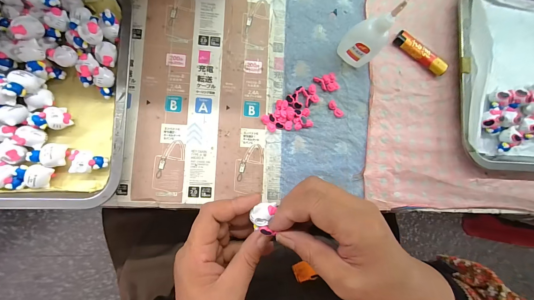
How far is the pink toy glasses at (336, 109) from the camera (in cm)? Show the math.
Endpoints: (329, 101), (341, 117)
Physical span ≈ 2.6 cm
Span in pixels = √((341 - 329)² + (117 - 101)²) = 20 px
Focal length ≈ 240 px
Depth = focal length · physical span / span in pixels = 240 · 2.6 / 20 = 31.2 cm
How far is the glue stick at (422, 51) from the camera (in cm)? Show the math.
Endpoints: (396, 35), (445, 72)
Physical span ≈ 8.2 cm
Span in pixels = √((445 - 396)² + (72 - 35)²) = 61 px
Depth = focal length · physical span / span in pixels = 240 · 8.2 / 61 = 32.3 cm
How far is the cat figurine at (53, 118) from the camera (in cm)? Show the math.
Endpoints: (26, 120), (74, 122)
Physical span ≈ 5.3 cm
Span in pixels = √((74 - 26)² + (122 - 120)²) = 48 px
Depth = focal length · physical span / span in pixels = 240 · 5.3 / 48 = 26.5 cm
